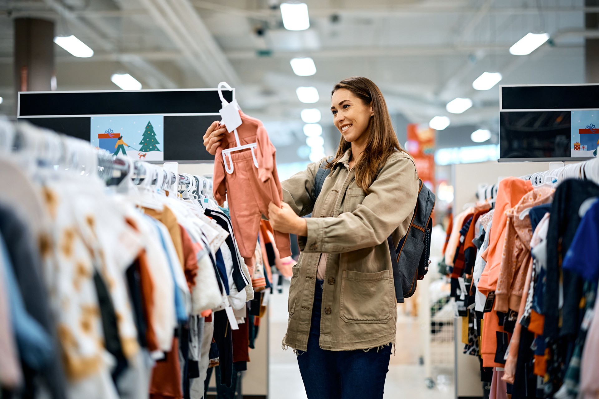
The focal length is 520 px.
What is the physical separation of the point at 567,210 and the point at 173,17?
6763 mm

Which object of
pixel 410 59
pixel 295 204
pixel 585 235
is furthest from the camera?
pixel 410 59

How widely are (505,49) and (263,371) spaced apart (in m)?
7.65

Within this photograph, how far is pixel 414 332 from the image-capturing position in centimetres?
759

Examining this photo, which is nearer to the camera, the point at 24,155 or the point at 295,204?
the point at 24,155

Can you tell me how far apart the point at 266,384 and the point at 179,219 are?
9.57ft

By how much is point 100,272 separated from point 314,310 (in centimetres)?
99

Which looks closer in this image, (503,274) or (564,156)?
(503,274)

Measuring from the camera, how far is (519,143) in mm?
3775

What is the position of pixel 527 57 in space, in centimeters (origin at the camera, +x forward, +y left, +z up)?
(1002, -442, 275)

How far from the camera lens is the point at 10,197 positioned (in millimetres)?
1161

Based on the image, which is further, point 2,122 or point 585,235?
point 585,235

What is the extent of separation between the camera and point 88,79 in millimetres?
10117

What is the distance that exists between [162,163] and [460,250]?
7.39 ft

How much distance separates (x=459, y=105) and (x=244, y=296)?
362 inches

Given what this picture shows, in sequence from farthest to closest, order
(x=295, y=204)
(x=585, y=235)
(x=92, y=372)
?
(x=295, y=204)
(x=585, y=235)
(x=92, y=372)

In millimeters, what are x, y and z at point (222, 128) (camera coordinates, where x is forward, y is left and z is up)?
(2090, 310, 286)

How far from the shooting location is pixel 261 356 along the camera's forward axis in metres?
4.52

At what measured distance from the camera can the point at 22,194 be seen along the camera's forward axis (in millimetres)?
1171

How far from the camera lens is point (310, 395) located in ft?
6.89

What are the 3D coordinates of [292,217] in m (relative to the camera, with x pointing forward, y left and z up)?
(1.88, 0.02, -0.07)

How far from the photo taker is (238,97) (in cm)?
1226

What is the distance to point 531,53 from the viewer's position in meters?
9.90
